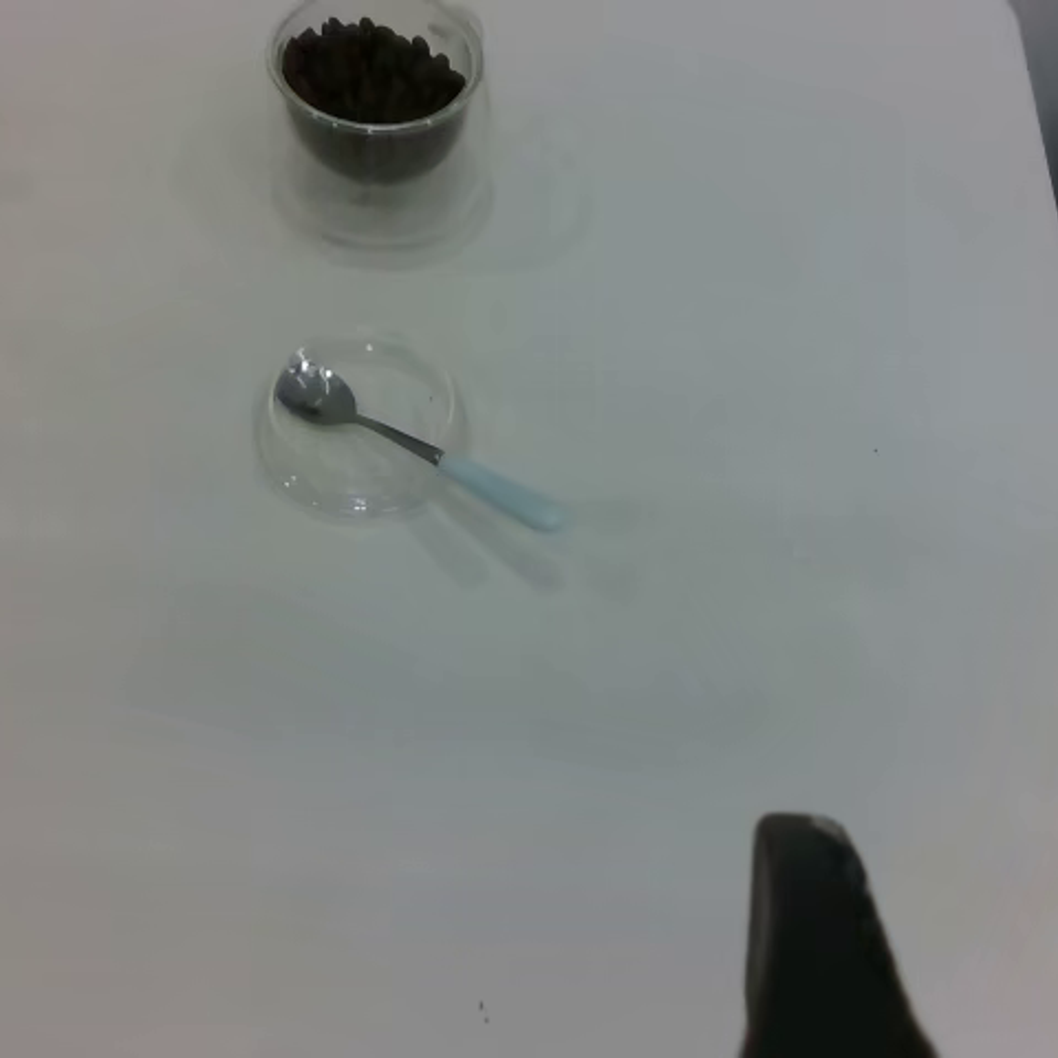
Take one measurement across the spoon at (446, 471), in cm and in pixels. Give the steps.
Physical size ≈ 12.6 cm
Endpoints: (283, 374), (544, 530)
Apparent size = sqrt((544 - 283)^2 + (530 - 374)^2) = 304 px
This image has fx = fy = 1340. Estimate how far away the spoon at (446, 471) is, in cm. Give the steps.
Distance from the camera = focal length * physical size / apparent size = 1340 * 12.6 / 304 = 55.5 cm
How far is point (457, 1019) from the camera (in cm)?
43.4
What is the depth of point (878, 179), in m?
0.642
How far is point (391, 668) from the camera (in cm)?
49.3
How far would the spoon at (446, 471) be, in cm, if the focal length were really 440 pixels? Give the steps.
Distance from the camera = focal length * physical size / apparent size = 440 * 12.6 / 304 = 18.2 cm
